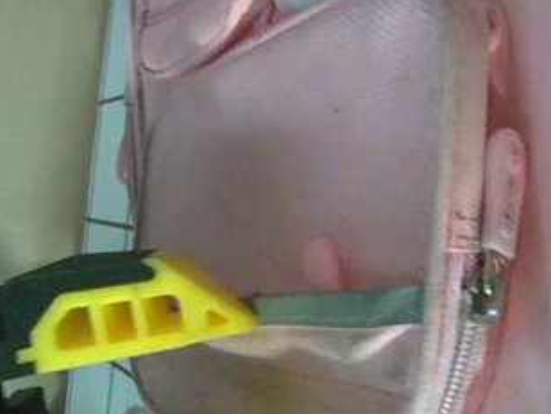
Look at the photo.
- How far away does the spot at pixel x=208, y=375 sit from the point where this was shot?
(a) 0.54 m
(b) 0.38 m
(c) 0.76 m
(d) 0.27 m
- d
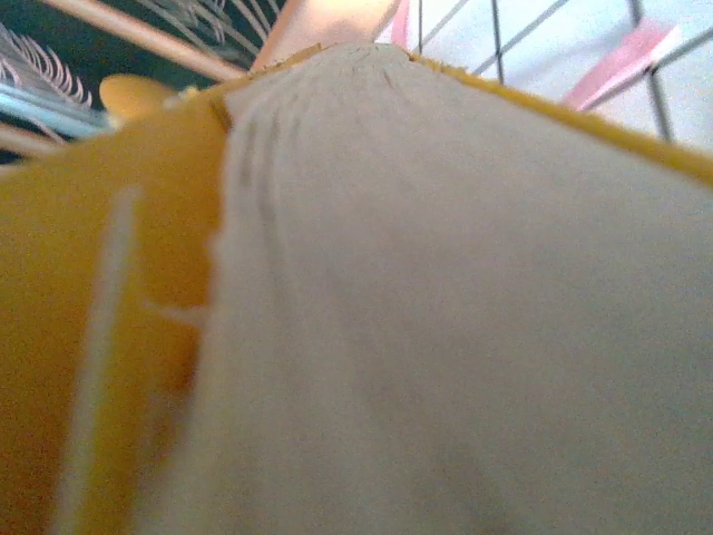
- How far away does the spot at pixel x=168, y=35 sit from the point where this was shot?
(a) 0.65 m
(b) 1.04 m
(c) 0.40 m
- a
